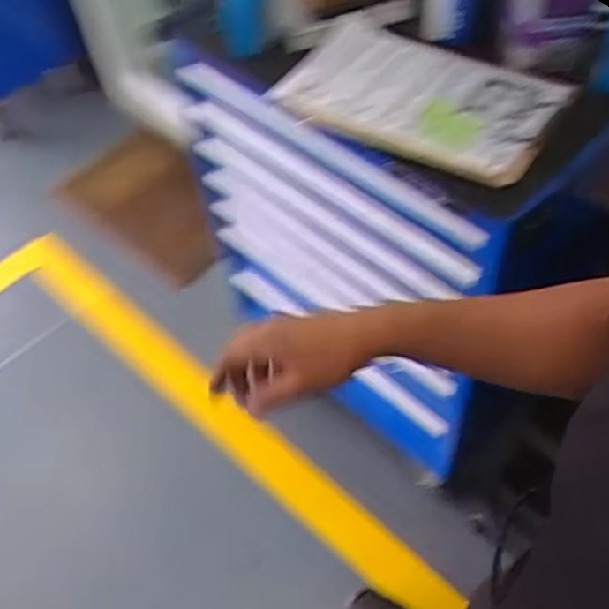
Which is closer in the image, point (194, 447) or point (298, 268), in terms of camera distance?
point (298, 268)

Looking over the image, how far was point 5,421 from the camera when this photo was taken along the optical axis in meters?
1.84

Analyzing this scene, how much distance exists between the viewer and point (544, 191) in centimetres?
77.1

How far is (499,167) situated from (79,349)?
1504 mm

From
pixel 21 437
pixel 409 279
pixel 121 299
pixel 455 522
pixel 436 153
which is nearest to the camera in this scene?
pixel 436 153

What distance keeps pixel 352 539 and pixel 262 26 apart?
112.6cm

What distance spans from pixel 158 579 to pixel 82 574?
216 millimetres

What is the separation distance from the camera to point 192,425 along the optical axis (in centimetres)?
195.1

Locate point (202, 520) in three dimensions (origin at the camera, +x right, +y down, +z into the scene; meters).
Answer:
(-0.313, 0.662, 1.988)

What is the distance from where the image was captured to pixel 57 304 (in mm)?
1994

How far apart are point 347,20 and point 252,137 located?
0.759 feet

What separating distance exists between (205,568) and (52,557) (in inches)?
17.28

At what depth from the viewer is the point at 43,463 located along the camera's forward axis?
187.2 centimetres

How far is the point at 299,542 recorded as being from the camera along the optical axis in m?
2.01

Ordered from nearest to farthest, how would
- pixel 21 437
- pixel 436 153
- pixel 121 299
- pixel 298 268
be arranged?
pixel 436 153 < pixel 298 268 < pixel 21 437 < pixel 121 299

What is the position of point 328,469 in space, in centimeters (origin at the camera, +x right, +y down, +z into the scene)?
(5.9, 40.2, 157.2)

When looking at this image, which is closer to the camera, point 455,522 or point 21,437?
point 455,522

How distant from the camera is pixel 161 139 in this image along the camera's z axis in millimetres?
2141

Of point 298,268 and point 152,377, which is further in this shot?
point 152,377

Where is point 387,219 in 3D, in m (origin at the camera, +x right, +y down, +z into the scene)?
(0.118, -0.122, 0.927)

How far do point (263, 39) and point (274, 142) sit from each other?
7.83 inches

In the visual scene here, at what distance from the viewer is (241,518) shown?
2.01 meters

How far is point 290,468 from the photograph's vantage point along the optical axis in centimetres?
155.0
